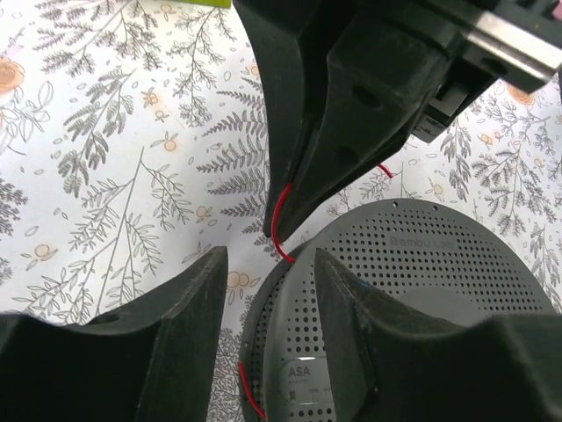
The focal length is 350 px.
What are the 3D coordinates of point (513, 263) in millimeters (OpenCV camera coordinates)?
(156, 32, 222)

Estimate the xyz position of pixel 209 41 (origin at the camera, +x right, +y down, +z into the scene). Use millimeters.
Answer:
(-56, -149, 296)

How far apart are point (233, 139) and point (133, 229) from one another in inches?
4.01

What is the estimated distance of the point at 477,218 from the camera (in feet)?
1.035

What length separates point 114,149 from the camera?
241 millimetres

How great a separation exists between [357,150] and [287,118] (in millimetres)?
26

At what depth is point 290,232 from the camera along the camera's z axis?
0.165 m

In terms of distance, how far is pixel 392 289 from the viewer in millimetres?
190

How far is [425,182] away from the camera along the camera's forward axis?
31.2cm

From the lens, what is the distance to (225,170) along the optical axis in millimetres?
260

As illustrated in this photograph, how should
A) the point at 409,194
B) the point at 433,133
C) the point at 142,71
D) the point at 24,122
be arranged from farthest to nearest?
1. the point at 409,194
2. the point at 142,71
3. the point at 24,122
4. the point at 433,133

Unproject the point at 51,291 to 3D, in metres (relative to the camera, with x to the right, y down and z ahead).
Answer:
(-0.132, 0.046, 0.201)

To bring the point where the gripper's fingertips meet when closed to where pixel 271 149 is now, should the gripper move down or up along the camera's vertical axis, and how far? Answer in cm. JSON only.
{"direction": "up", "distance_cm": 4.3}

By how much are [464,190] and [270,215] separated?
0.244 meters

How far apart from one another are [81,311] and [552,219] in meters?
0.425

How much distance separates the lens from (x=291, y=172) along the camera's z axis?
0.441ft

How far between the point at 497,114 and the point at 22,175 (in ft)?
1.461

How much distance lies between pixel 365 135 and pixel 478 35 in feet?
0.111

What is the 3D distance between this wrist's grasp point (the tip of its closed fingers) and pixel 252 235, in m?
0.100

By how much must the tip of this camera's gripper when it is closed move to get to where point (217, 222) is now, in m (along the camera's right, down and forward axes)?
(-0.039, -0.012, 0.095)

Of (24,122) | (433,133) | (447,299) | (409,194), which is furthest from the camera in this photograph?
(409,194)

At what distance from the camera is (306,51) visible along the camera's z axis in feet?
0.270

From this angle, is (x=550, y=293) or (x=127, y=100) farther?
(x=550, y=293)

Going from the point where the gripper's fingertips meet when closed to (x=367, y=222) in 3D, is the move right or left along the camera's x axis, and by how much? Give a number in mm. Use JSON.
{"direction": "right", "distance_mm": 56}

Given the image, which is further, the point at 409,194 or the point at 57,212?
the point at 409,194

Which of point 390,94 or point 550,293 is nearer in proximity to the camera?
point 390,94

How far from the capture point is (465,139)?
0.347 m
